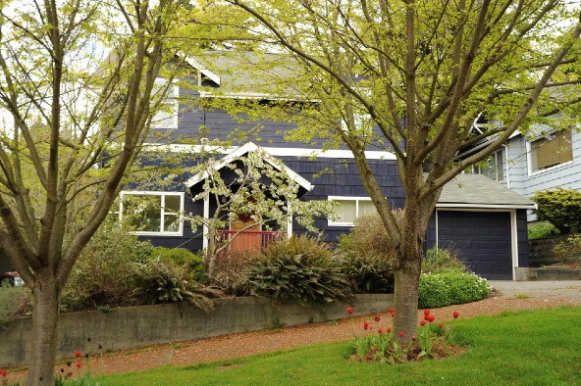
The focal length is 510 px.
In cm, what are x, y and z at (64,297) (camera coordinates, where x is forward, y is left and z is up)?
(973, 431, -199)

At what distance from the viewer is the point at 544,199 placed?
17552mm

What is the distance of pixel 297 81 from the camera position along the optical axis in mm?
7859

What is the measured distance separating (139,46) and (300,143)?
36.5 ft

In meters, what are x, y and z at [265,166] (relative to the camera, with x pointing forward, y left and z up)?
(13.05, 0.64, 0.69)

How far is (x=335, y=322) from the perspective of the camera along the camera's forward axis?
34.2ft

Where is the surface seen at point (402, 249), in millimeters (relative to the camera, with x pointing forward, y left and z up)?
(6907, -1507, -758)

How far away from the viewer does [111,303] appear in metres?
10.1

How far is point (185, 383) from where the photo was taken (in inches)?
252

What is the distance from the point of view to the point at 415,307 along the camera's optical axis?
6793 millimetres

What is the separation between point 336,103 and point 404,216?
1.88 metres

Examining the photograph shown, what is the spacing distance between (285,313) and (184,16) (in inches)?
245

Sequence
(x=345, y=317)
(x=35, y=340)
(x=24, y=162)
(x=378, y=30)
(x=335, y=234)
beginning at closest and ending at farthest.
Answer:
(x=35, y=340) < (x=378, y=30) < (x=24, y=162) < (x=345, y=317) < (x=335, y=234)

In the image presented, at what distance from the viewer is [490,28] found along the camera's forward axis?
634 cm

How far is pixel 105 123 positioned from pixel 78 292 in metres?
4.10

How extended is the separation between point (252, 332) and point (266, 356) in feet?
7.89

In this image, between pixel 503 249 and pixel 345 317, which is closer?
pixel 345 317

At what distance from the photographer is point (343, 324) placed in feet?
33.2

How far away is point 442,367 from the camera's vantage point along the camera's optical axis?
19.0 feet

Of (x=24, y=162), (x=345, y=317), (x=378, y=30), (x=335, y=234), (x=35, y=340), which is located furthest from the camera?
(x=335, y=234)

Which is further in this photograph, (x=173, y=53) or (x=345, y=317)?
(x=345, y=317)

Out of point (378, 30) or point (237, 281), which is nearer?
point (378, 30)

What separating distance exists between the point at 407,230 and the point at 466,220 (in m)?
11.4
